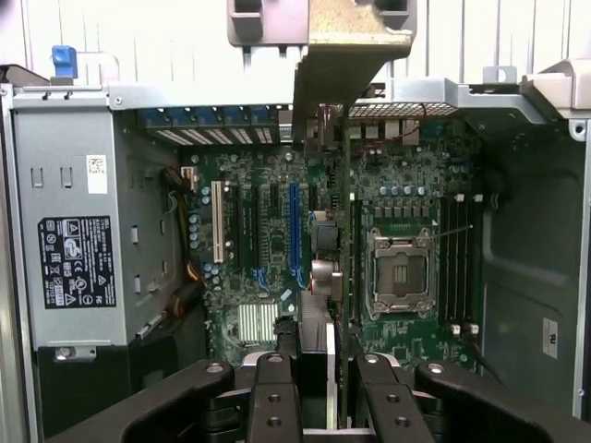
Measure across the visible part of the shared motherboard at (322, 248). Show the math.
Actual span ≈ 31.5 cm
Edge pixels: (191, 254), (478, 243)
Span in the image = √((478 − 191)² + (254 − 243)²) = 287 px
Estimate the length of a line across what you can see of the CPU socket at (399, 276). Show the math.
Actual span ≈ 8.2 cm
Edge pixels: (399, 238), (400, 311)
Span in the image = √((400 − 399)² + (311 − 238)²) = 73 px
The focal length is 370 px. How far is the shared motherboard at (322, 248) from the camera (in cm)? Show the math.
Depth = focal length × actual span / span in the image = 370 × 31.5 / 287 = 40.6 cm
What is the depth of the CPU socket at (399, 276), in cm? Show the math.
Depth = focal length × actual span / span in the image = 370 × 8.2 / 73 = 41.6 cm
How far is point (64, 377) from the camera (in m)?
0.256
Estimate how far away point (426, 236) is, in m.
0.398
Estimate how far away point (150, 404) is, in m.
0.084
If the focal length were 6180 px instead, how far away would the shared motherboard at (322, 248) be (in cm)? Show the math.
Depth = focal length × actual span / span in the image = 6180 × 31.5 / 287 = 678.3 cm
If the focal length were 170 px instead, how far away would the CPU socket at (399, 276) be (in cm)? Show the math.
Depth = focal length × actual span / span in the image = 170 × 8.2 / 73 = 19.1 cm
